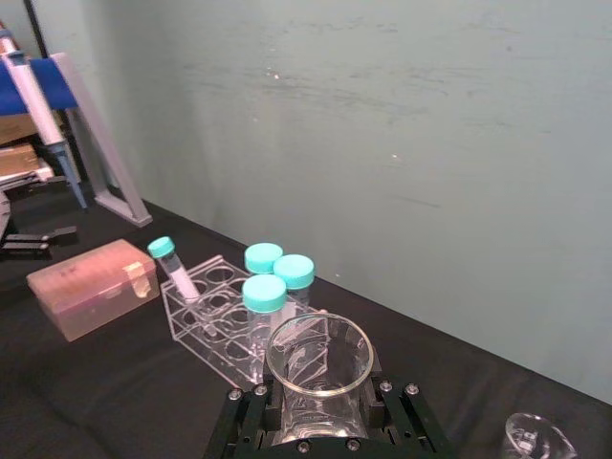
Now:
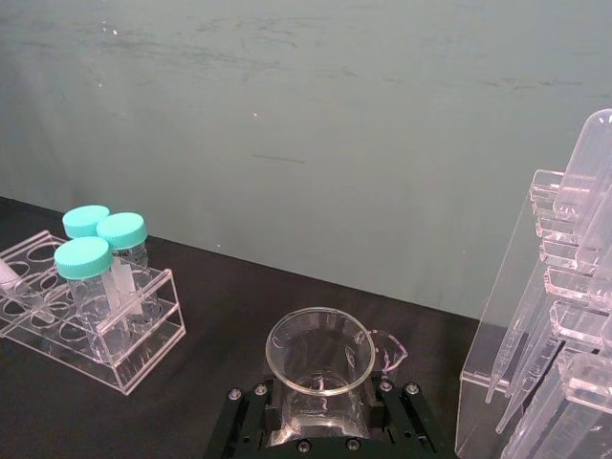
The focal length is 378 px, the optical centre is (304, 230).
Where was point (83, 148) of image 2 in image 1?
[232, 173]
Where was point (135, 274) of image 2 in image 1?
[296, 310]
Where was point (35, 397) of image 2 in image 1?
[201, 401]
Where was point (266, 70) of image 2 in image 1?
[412, 115]
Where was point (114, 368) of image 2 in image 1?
hidden
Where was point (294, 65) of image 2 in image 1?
[442, 112]
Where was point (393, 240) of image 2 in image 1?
[531, 300]
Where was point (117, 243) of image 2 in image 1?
[291, 283]
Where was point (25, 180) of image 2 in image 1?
[180, 194]
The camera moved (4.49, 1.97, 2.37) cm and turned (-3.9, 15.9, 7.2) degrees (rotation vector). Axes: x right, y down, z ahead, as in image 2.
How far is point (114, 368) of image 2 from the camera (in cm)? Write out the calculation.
In image 1: hidden, so can't triangulate
Estimated depth ≈ 28.0 cm
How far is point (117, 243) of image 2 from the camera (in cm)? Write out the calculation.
In image 1: (291, 283)
Lens distortion: small
Without the rotation = (291, 283) rotated by (3.9, -15.9, -7.2) degrees = (188, 267)
Parallax in x = 188 − 117 = 71 px
Pixels from centre = 188 − 304 = -116 px
Depth = (focal length × move right − pixels from centre × move ahead) ÷ parallax = (378 × 4.49 − (-116) × 2.37) ÷ 71 = (1697.22 − (-274.92)) ÷ 71 = 1972.14 ÷ 71 = 27.8 cm
